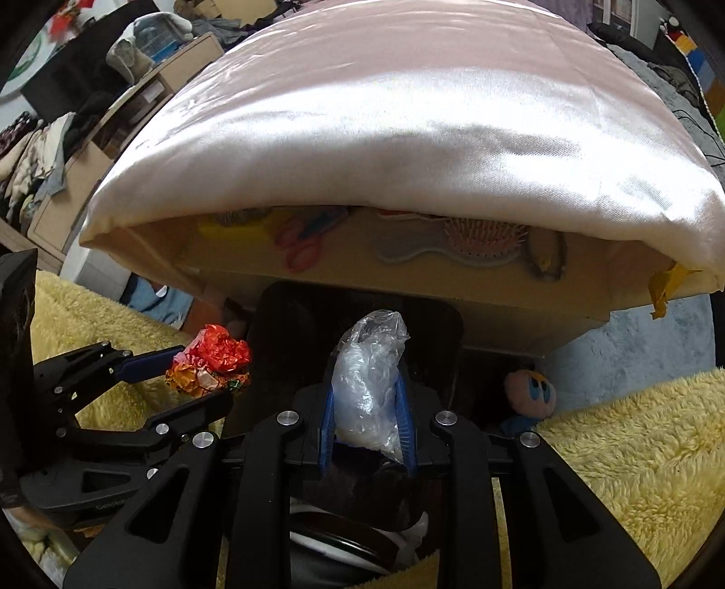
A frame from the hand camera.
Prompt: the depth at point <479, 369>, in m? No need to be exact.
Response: 0.36

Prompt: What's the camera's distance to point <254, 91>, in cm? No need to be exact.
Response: 13

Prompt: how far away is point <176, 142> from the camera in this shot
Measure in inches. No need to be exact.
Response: 5

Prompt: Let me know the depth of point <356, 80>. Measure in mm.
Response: 99

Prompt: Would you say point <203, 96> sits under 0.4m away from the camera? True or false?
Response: true

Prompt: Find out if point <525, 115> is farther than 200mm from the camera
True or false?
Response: false

